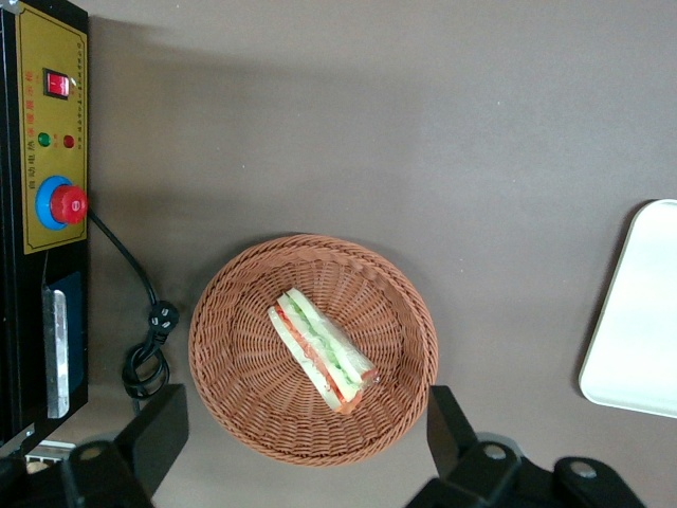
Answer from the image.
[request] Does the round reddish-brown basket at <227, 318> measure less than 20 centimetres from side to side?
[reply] No
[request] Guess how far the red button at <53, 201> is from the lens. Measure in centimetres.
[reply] 42.8 centimetres
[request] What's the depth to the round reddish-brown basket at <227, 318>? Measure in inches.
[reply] 20.1 inches
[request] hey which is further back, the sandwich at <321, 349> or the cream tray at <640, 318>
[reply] The cream tray
